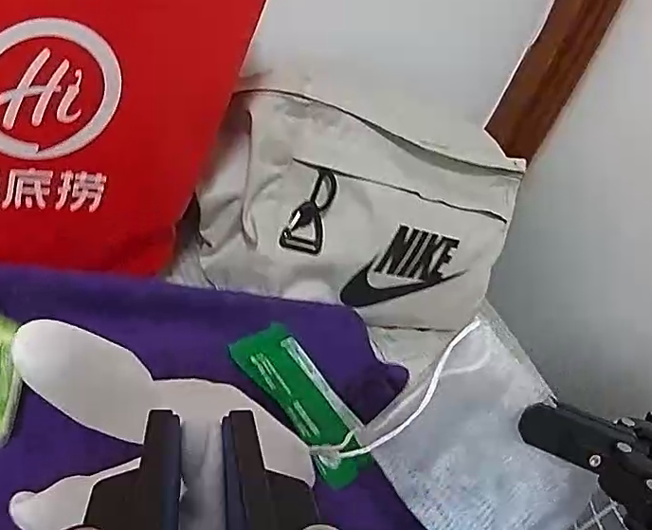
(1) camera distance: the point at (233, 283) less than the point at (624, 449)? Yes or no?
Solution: No.
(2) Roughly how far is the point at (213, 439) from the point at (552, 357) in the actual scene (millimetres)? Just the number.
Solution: 715
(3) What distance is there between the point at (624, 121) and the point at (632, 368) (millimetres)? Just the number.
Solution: 299
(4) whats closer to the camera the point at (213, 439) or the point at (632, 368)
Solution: point at (213, 439)
